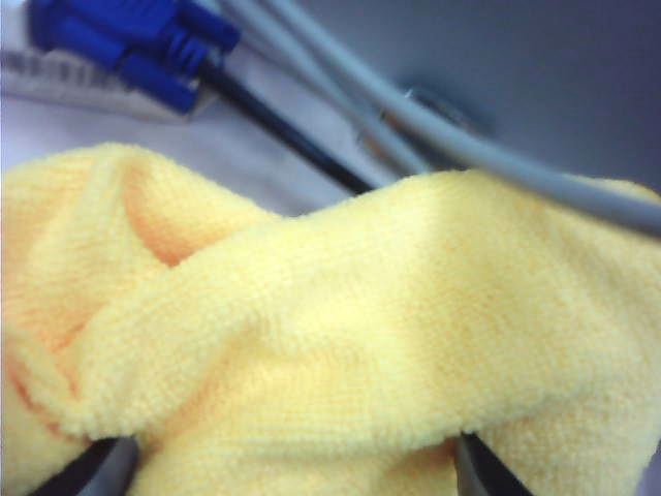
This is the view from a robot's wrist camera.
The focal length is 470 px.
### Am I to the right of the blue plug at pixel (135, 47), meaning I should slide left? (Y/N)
Y

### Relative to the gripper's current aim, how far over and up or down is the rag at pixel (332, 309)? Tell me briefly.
8 mm to the right and 19 mm up should do it.

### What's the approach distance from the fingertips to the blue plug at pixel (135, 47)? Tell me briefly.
I'd say 57 mm.

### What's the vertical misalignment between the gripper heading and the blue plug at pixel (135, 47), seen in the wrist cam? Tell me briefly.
Nudge it 64 mm up.

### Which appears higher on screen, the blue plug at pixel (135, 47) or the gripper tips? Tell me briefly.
In the photo, the blue plug at pixel (135, 47) appears higher than the gripper tips.

